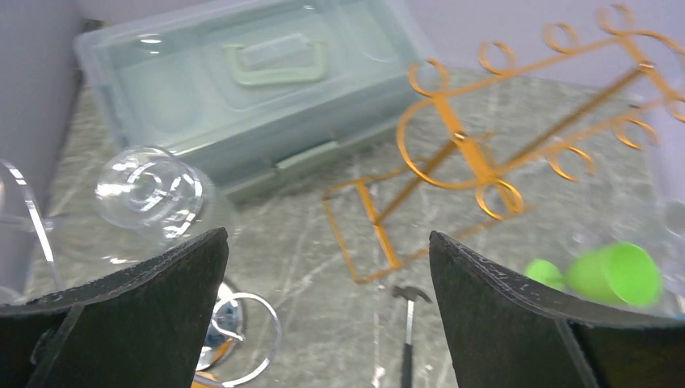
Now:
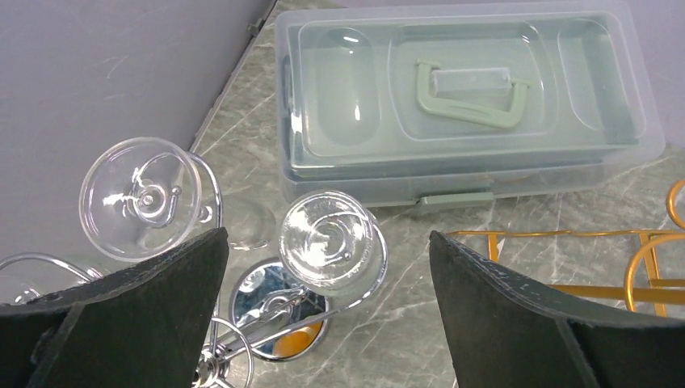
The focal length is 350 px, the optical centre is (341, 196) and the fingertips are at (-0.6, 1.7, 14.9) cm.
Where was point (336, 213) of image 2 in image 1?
[147, 165]
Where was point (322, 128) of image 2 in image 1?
[153, 124]
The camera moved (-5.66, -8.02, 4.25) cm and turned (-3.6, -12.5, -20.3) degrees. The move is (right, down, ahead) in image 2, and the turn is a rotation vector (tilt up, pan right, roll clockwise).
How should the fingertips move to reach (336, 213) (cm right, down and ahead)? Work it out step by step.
Same point in image 1: (147, 165)
Lens distortion: small
Without the rotation = (147, 165) rotated by (3.6, 12.5, 20.3) degrees = (258, 98)
Shift in y = 98 - 213 = -115 px
Pixels from centre = 98 - 196 = -98 px
Depth = (focal length × move down - pixels from centre × move ahead) / shift = (350 × (-8.02) - (-98) × 4.25) / (-115) = (-2807 - (-416.5)) / (-115) = -2390.5 / (-115) = 20.8 cm
Right of the camera = (x - centre x) × depth / focal length = (336 - 341) × 20.8 / 350 = -0.3 cm
Down from the camera = (y - centre y) × depth / focal length = (213 - 196) × 20.8 / 350 = 1.0 cm
Offset = (right, down, depth) - fingertips = (-0.3, 1.0, 20.8) - (-0.6, 1.7, 14.9) = (0.3, -0.7, 5.9) cm
Is that point where the fingertips would close? no
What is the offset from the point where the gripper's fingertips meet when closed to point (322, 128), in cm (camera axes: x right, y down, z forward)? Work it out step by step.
Same point in image 1: (153, 124)
Lens distortion: small
Without the rotation = (153, 124) rotated by (3.6, 12.5, 20.3) degrees = (275, 63)
Shift in y = 63 - 128 = -65 px
Pixels from centre = 63 - 196 = -133 px
Depth = (focal length × move down - pixels from centre × move ahead) / shift = (350 × (-8.02) - (-133) × 4.25) / (-65) = (-2807 - (-565.25)) / (-65) = -2241.75 / (-65) = 34.5 cm
Right of the camera = (x - centre x) × depth / focal length = (322 - 341) × 34.5 / 350 = -1.9 cm
Down from the camera = (y - centre y) × depth / focal length = (128 - 196) × 34.5 / 350 = -6.7 cm
Offset = (right, down, depth) - fingertips = (-1.9, -6.7, 34.5) - (-0.6, 1.7, 14.9) = (-1.3, -8.4, 19.6) cm
Is that point where the fingertips would close? no
